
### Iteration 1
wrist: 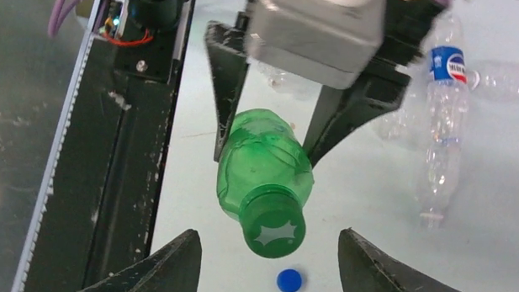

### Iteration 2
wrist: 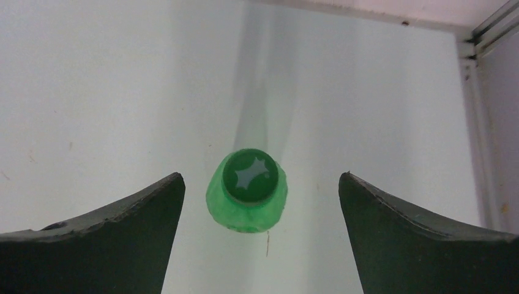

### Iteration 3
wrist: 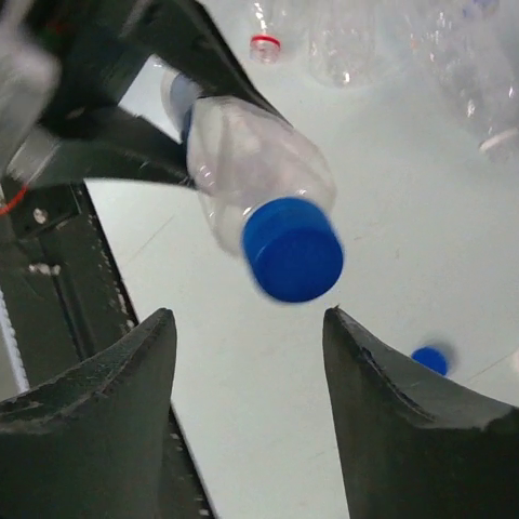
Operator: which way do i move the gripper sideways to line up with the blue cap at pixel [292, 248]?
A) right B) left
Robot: A
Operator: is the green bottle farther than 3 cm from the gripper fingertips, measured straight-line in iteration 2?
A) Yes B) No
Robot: B
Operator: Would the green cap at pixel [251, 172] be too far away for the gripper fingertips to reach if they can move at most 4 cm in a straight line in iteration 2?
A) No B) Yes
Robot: A
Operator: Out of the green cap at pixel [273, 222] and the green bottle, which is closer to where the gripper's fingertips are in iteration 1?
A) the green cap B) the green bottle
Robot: A
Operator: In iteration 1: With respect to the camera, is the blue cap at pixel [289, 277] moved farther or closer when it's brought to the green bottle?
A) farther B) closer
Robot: B
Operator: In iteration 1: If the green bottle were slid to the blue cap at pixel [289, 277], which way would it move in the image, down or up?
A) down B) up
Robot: A
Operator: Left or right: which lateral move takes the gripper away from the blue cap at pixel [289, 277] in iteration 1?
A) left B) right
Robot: A
